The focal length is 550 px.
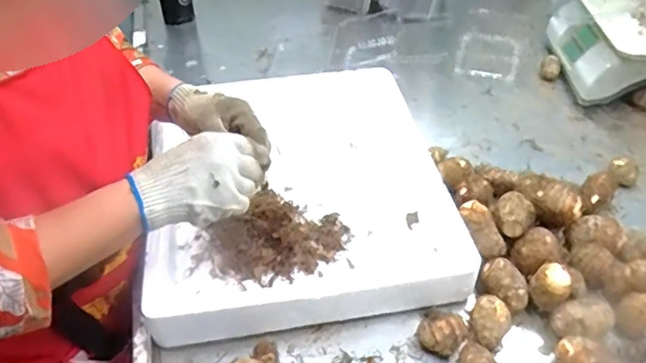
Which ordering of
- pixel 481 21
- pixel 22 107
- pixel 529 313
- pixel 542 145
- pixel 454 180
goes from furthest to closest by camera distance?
pixel 481 21 → pixel 542 145 → pixel 454 180 → pixel 529 313 → pixel 22 107

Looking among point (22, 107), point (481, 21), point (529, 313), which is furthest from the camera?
point (481, 21)

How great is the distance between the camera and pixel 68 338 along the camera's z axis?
636 mm

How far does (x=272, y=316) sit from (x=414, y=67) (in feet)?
2.062

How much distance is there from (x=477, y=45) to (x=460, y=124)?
23.4 cm

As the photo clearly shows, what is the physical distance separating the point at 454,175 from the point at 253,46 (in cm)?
55.9

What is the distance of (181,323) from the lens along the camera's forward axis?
0.597 metres

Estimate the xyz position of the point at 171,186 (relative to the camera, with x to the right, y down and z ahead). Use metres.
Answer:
(-0.142, 0.005, 0.521)

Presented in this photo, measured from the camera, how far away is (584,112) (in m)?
0.915

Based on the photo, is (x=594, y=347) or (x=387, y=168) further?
(x=387, y=168)

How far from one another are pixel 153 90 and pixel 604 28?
2.293ft

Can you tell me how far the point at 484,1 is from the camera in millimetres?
1342

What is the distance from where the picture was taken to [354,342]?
630 mm

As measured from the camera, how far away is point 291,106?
2.980ft

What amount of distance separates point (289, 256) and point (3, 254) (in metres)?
0.321

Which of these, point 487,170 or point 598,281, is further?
point 487,170

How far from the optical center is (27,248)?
1.496 ft

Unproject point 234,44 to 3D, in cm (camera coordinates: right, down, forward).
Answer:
(-18.2, -28.2, 114.2)

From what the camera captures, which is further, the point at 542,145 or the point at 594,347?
the point at 542,145

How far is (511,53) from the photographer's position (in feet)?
3.427

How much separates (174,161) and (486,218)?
1.231ft

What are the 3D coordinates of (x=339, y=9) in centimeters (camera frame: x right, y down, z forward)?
(3.6, -37.2, 119.9)

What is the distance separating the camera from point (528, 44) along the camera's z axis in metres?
1.049
